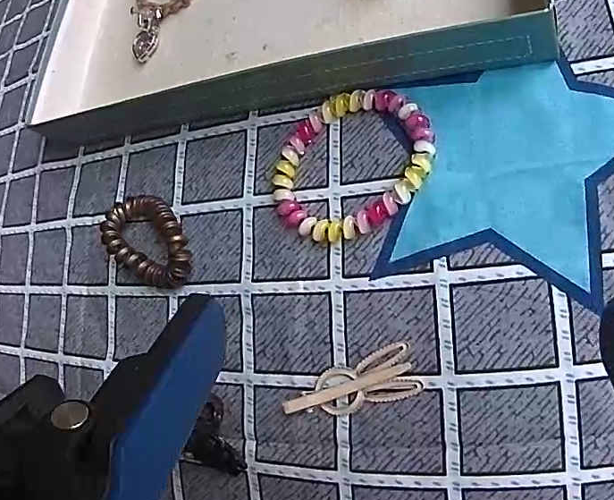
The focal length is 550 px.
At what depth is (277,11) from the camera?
25.9 centimetres

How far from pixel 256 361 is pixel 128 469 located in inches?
6.07

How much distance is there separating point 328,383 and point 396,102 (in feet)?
0.380

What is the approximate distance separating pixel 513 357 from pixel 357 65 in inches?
4.95

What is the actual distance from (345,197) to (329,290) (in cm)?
3.9

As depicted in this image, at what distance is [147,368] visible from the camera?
94 millimetres

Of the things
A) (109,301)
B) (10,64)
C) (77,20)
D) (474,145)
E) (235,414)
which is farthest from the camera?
(10,64)

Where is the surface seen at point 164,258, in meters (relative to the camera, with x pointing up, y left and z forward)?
(-0.005, 0.070, 0.263)

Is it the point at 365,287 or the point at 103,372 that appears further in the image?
the point at 103,372

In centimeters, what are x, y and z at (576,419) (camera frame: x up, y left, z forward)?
(-6.3, -9.0, 16.9)

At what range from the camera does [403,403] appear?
199 millimetres

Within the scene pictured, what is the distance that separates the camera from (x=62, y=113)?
0.312m

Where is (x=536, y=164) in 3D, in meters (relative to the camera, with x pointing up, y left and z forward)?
(0.031, -0.085, 0.191)

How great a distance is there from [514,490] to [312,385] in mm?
88

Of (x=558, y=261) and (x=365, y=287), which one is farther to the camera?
(x=365, y=287)

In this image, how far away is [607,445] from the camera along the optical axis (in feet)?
0.530

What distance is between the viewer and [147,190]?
0.914 feet

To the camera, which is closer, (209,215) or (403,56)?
(403,56)

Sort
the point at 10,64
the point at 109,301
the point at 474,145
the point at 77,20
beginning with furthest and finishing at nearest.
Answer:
the point at 10,64, the point at 77,20, the point at 109,301, the point at 474,145

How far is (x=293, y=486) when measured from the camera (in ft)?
0.696

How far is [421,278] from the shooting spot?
0.205m

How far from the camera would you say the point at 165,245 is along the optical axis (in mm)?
265

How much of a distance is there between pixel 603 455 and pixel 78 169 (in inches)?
11.97
